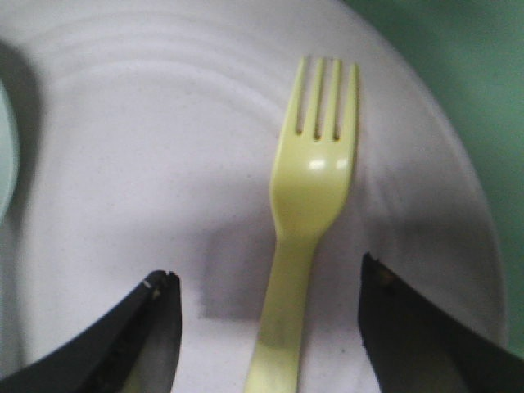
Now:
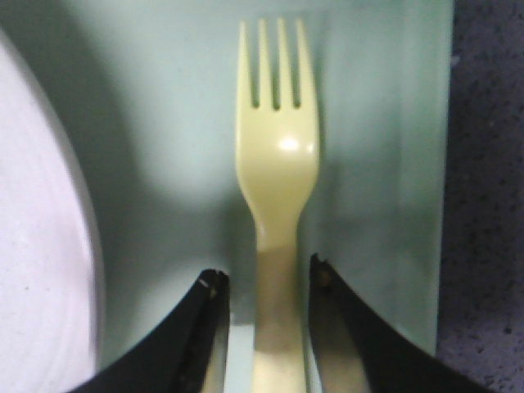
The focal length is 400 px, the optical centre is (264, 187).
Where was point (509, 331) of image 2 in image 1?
out of view
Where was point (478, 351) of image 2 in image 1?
out of view
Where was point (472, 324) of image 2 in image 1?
out of view
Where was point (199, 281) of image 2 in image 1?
on the gripper
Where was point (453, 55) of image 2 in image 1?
out of view
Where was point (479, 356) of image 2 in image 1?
out of view
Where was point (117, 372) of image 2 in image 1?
on the gripper
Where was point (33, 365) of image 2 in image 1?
out of view
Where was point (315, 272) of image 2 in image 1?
on the gripper
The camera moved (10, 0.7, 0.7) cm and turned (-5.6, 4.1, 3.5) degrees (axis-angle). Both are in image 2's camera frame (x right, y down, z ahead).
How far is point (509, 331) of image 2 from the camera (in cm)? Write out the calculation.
In image 1: out of view, so can't triangulate
Depth by eye ≈ 12.6 cm
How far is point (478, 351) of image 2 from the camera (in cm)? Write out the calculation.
In image 1: out of view, so can't triangulate
Depth by eye ≈ 12.8 cm
